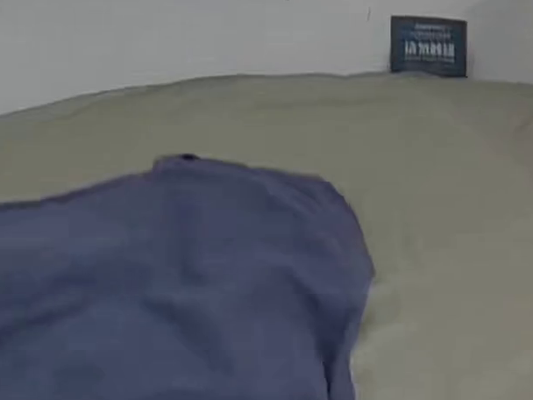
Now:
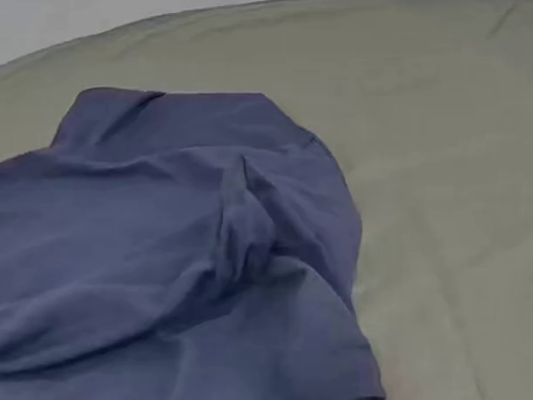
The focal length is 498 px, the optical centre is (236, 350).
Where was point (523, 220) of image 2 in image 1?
[518, 333]
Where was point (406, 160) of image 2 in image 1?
[425, 268]
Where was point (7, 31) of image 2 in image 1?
[57, 68]
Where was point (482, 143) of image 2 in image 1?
[492, 256]
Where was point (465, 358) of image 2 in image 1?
out of view
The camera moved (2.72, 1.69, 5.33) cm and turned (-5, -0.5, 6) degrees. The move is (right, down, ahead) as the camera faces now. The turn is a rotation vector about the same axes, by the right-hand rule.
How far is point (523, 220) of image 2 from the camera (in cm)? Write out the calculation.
Same point in image 1: (518, 333)
Lens distortion: too large to triangulate
Estimated depth ≈ 25.7 cm
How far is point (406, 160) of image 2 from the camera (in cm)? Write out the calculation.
Same point in image 1: (425, 268)
Lens distortion: too large to triangulate
Estimated depth ≈ 30.9 cm
